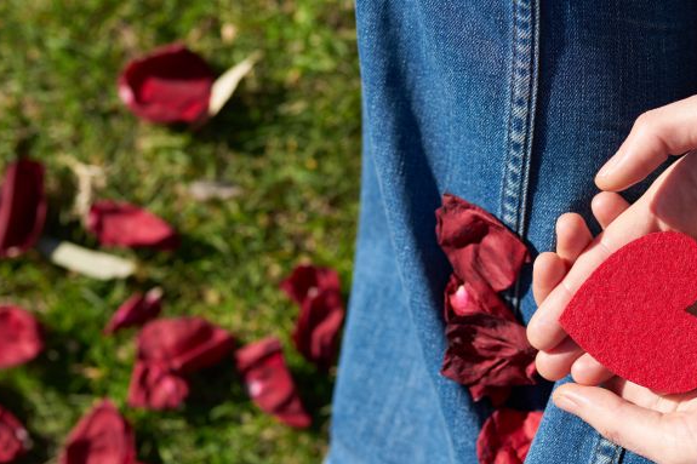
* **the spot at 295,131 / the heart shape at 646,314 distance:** 0.345 m
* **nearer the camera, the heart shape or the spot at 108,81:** the heart shape
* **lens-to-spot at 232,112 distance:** 0.836 m
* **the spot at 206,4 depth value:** 0.845 m
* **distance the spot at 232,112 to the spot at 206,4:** 0.075 m
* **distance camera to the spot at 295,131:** 0.834 m
